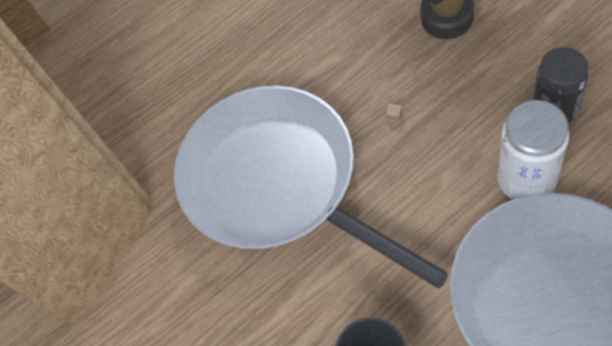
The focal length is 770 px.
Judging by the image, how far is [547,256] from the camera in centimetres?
92.6

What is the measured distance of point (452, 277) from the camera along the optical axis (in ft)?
2.93

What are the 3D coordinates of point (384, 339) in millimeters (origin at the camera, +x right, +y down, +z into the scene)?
(88, 186, 858)

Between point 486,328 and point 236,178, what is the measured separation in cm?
38.4

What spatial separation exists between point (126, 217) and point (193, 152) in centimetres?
12.9

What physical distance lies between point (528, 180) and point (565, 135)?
8.0cm

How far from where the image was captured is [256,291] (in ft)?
3.20

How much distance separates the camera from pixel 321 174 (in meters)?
1.03

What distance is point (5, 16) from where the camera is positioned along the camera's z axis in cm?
116.9

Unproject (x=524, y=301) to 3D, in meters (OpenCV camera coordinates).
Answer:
(0.260, 0.152, 0.906)

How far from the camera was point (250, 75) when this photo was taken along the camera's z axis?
3.702 ft

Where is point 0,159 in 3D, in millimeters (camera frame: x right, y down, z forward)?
(-303, -13, 762)

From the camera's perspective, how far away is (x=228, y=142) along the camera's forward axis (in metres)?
1.08

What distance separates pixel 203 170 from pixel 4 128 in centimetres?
34.8

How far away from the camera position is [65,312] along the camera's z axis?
37.94 inches

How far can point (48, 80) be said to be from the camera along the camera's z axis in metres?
0.79

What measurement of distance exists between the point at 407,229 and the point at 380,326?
0.18 meters

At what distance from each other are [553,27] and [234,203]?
510 millimetres
